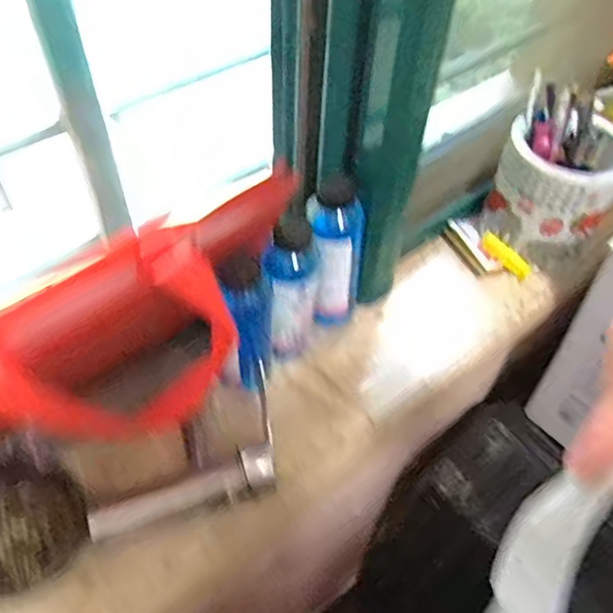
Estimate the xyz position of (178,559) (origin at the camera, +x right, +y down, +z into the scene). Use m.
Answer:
(-0.094, 0.186, 0.433)

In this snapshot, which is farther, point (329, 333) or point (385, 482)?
point (385, 482)

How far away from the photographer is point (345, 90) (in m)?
0.415

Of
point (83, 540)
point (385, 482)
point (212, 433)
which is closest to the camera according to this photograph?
point (83, 540)

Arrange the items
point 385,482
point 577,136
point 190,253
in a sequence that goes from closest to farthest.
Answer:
point 190,253
point 577,136
point 385,482

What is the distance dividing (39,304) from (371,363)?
317 mm

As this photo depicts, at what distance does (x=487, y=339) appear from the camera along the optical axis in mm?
583

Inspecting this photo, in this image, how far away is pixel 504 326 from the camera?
572 millimetres

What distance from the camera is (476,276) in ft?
1.994

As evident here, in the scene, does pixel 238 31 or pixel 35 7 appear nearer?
pixel 35 7

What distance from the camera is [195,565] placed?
44.0 cm

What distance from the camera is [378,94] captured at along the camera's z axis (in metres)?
0.415

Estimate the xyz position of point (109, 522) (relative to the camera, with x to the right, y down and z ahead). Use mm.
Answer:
(-138, 151, 411)

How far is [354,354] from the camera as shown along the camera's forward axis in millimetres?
548

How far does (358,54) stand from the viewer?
39.6cm

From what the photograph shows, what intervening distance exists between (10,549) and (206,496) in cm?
13.1

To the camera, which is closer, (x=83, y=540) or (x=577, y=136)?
(x=83, y=540)

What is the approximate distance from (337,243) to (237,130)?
0.942 ft

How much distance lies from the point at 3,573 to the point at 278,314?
0.841ft

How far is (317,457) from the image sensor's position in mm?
490

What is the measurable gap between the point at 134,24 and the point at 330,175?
0.338 meters

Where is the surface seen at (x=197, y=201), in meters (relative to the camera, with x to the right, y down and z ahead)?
(-0.140, -0.135, 0.745)

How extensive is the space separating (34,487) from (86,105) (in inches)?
10.26
